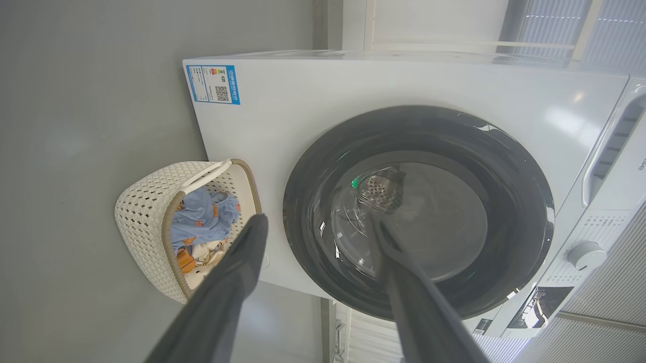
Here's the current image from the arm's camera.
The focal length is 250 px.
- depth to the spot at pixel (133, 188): 39.4 centimeters
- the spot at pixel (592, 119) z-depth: 31.6 centimeters
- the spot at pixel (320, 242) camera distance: 52.3 centimeters
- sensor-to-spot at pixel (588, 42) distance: 79.3 centimeters
